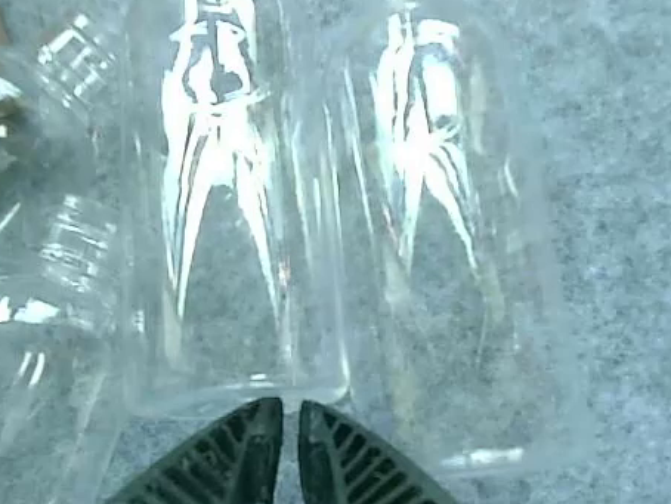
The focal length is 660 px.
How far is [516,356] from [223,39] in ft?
0.345

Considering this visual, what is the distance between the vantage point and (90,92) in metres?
0.173

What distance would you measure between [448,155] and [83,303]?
0.091 meters

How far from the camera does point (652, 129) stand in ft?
0.512

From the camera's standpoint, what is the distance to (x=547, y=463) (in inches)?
5.35

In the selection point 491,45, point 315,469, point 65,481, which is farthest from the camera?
point 491,45

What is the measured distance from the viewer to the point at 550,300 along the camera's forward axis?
0.146 metres

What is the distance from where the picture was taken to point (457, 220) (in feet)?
0.504

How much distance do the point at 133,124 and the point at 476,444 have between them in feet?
0.369

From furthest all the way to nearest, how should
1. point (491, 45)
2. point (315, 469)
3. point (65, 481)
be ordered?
point (491, 45) → point (65, 481) → point (315, 469)

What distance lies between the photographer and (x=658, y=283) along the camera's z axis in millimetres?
145

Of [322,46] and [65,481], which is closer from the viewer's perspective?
[65,481]

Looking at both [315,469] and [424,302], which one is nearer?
[315,469]

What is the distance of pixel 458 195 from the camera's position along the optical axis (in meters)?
0.155

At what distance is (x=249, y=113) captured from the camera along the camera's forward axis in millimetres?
157

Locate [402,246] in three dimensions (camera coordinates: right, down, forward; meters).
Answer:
(0.015, -0.001, 0.153)

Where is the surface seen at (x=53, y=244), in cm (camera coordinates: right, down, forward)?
(-6.8, -0.2, 16.1)

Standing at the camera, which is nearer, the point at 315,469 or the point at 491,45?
the point at 315,469

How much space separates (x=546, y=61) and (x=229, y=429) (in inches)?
4.50

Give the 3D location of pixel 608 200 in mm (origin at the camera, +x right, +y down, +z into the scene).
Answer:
(62, -12, 152)

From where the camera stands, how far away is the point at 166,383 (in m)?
0.142

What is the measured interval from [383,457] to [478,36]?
10.9 centimetres
